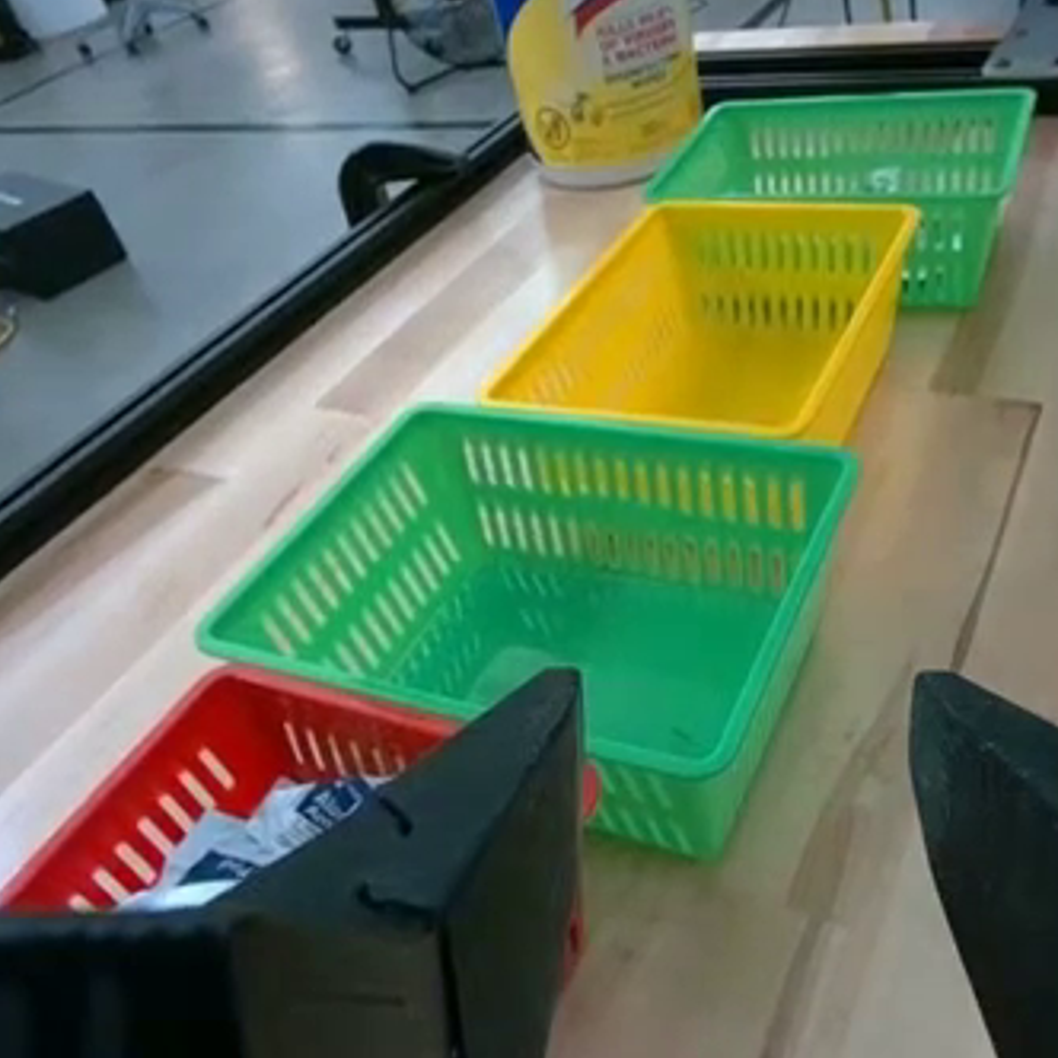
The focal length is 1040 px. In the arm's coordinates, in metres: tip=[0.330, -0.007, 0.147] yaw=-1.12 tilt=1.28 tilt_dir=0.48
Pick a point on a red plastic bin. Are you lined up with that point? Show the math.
Red plastic bin: at (259, 728)
Where the gripper would land if it went straight down: below the image
Error right in the image ≈ -0.122 m
Error up in the image ≈ 0.104 m
Image right, in the arm's axes = (cos(yaw), sin(yaw)) = (cos(-1.12), sin(-1.12)) = (0.436, -0.900)
Image up, in the arm's axes = (-sin(yaw), cos(yaw)) = (0.900, 0.436)
Move = error right * image right + error up * image up = -0.122 * (0.436, -0.900) + 0.104 * (0.900, 0.436) = (0.040, 0.155) m
Target = tip + move = (0.330, -0.007) + (0.040, 0.155) = (0.370, 0.148) m
Length of the move = sqrt(0.040^2 + 0.155^2) = 0.160 m
Lined up (within 0.02 m)? 0.160 >= 0.02, so no
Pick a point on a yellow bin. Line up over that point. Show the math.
Yellow bin: at (721, 329)
Where the gripper would land if it went straight down: below the image
Error right in the image ≈ 0.006 m
Error up in the image ≈ 0.331 m
Image right, in the arm's axes = (cos(yaw), sin(yaw)) = (cos(-1.12), sin(-1.12)) = (0.436, -0.900)
Image up, in the arm's axes = (-sin(yaw), cos(yaw)) = (0.900, 0.436)
Move = error right * image right + error up * image up = 0.006 * (0.436, -0.900) + 0.331 * (0.900, 0.436) = (0.301, 0.139) m
Target = tip + move = (0.330, -0.007) + (0.301, 0.139) = (0.631, 0.132) m
Length of the move = sqrt(0.301^2 + 0.139^2) = 0.332 m
Already lined up (within 0.02 m)? 0.332 >= 0.02, so no
